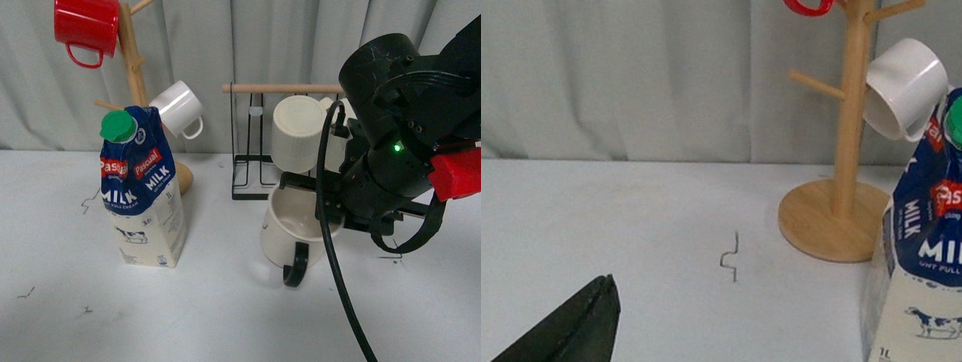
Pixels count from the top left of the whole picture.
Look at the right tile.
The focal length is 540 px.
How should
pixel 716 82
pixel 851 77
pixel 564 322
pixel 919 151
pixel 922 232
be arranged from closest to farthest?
pixel 564 322
pixel 922 232
pixel 919 151
pixel 851 77
pixel 716 82

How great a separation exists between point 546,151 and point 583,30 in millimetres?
170

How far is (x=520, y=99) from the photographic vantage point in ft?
1.949

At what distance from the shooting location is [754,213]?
0.557 meters

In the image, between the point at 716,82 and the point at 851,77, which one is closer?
the point at 851,77

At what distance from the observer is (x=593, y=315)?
90 mm

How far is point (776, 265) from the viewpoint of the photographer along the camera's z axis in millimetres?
488

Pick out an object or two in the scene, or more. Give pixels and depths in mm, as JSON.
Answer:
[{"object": "milk", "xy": [930, 241], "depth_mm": 293}]

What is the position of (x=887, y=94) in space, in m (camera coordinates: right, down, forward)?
(0.141, -0.073, 0.443)

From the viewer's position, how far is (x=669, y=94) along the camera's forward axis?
573 millimetres

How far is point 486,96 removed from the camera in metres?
0.606

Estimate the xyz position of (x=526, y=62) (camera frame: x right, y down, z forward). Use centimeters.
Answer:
(-19.6, -12.0, 56.1)

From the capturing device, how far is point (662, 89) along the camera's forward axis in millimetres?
570

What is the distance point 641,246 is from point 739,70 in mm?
201

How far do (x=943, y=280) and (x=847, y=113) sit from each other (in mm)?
196

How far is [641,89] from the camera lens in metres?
0.571

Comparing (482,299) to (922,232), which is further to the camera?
(482,299)

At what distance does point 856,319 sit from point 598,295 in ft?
1.216
